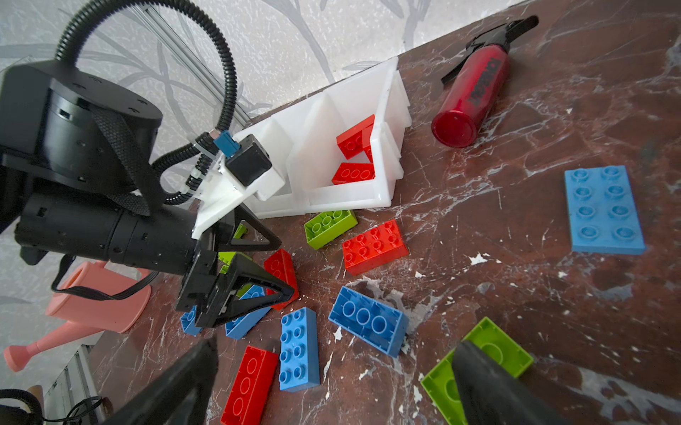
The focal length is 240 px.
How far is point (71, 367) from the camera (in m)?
0.529
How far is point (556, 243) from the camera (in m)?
0.180
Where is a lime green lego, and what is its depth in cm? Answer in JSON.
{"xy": [332, 223], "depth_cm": 29.6}
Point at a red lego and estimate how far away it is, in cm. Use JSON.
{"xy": [377, 247], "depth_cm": 24.0}
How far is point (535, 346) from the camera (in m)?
0.157
